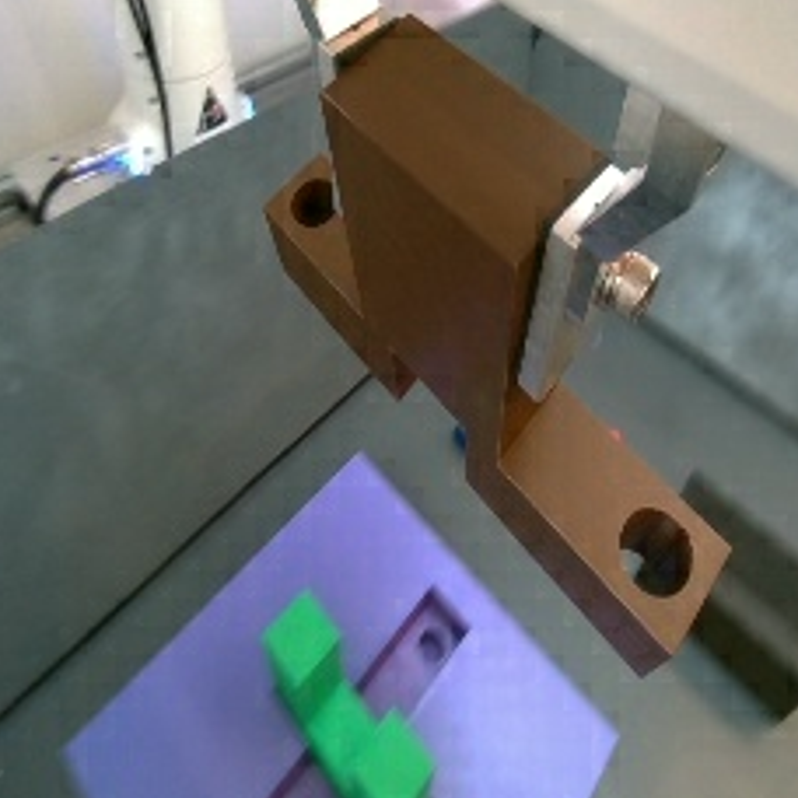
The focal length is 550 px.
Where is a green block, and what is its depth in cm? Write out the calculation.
Pixel: (393, 775)
Edges: (355, 764), (431, 771)
Size in pixels = sqrt((431 - 355)^2 + (771 - 764)^2) = 76 px
Physical size ≈ 3.7 cm
Depth = focal length * physical size / size in pixels = 550 * 3.7 / 76 = 26.8 cm
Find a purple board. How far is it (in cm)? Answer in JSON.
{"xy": [201, 733], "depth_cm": 31.6}
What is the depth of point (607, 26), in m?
0.067
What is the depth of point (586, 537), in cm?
16.4
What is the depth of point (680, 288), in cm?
59.8
